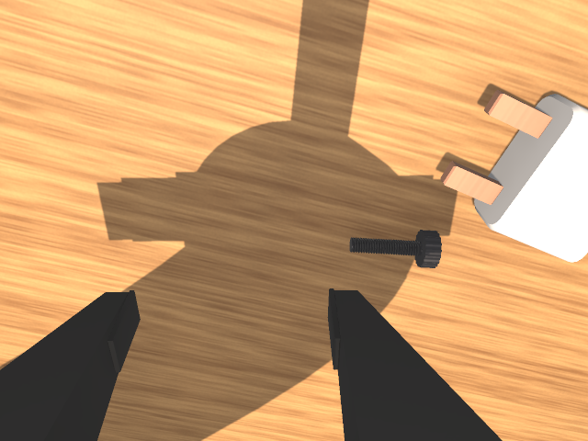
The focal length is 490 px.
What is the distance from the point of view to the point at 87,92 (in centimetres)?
13.6

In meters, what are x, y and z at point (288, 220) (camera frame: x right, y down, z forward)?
(-0.002, 0.000, 0.158)

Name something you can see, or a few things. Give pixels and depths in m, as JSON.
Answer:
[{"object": "plug", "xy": [558, 175], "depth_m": 0.130}, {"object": "bolt", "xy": [417, 247], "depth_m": 0.154}]

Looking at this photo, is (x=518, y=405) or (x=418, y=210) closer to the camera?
(x=418, y=210)

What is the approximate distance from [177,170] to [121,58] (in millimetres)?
34

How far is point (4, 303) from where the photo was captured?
17.1cm

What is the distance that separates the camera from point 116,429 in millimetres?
203

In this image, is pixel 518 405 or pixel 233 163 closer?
pixel 233 163

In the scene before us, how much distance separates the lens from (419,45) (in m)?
0.132

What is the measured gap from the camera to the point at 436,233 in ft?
0.504

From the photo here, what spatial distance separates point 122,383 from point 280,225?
93mm

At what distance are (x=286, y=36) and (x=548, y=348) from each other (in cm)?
15.0

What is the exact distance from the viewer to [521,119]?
0.428 feet

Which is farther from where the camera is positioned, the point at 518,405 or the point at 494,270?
the point at 518,405

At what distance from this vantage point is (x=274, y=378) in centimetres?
19.1

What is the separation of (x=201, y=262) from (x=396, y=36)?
0.092 meters

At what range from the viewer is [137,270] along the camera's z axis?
0.165 metres

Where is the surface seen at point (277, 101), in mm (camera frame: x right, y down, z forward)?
(-5, -33, 139)
